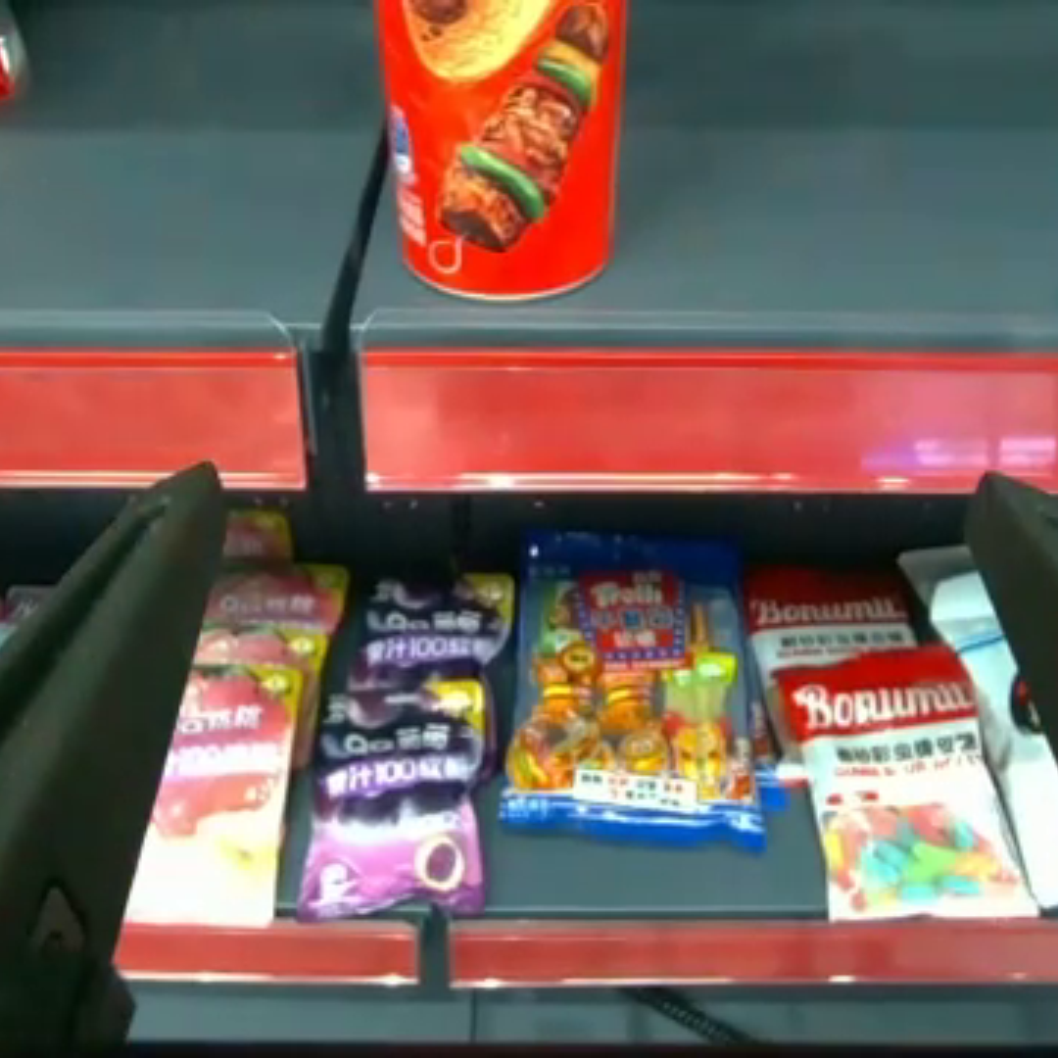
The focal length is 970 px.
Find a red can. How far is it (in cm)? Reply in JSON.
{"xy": [498, 133], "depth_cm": 25.0}
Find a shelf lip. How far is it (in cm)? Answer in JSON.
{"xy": [768, 412], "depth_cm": 27.2}
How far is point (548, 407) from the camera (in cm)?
27.2
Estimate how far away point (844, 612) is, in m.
0.690
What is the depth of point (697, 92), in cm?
39.4
